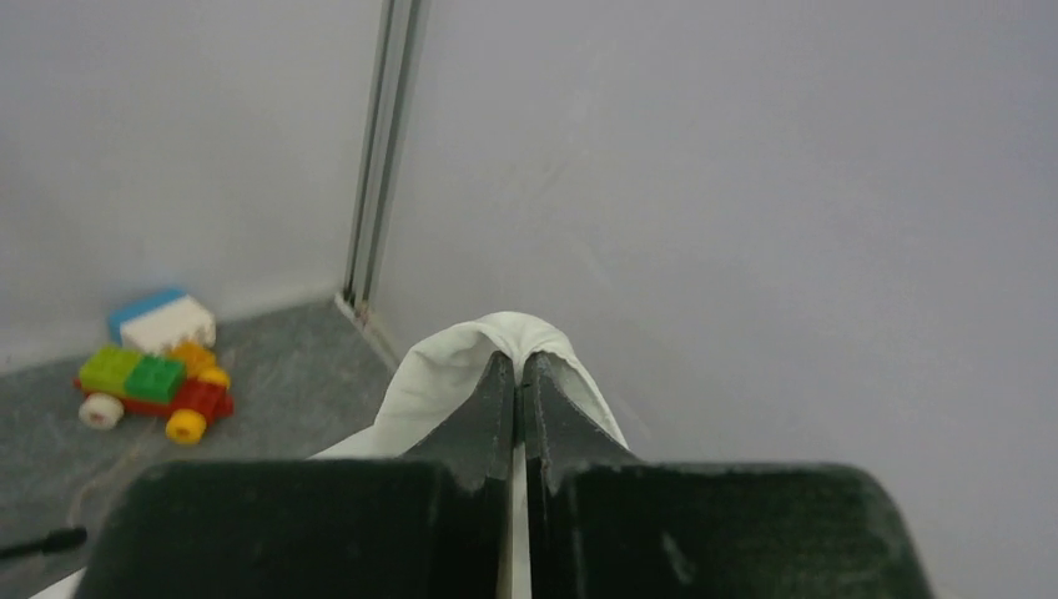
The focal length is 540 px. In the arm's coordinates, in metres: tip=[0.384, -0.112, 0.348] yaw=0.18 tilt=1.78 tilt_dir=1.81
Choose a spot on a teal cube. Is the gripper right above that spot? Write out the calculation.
Teal cube: at (152, 383)
Going straight down, the gripper lands at: (520, 361)
Error right in the picture ~ -0.223 m
Error up in the picture ~ 0.186 m (measured in the arm's xy plane; from this camera angle, the point appears below the landing spot)
Picture right, in the arm's axes = (cos(yaw), sin(yaw)) = (cos(0.18), sin(0.18)) = (0.984, 0.179)
Picture up, in the arm's axes = (-sin(yaw), cos(yaw)) = (-0.179, 0.984)
Move = error right * picture right + error up * picture up = -0.223 * (0.984, 0.179) + 0.186 * (-0.179, 0.984) = (-0.253, 0.143) m
Goal = tip + move = (0.384, -0.112) + (-0.253, 0.143) = (0.131, 0.031) m
Distance to move = sqrt((-0.253)**2 + 0.143**2) = 0.291 m
Lined up (within 0.02 m)? 0.291 >= 0.02, so no
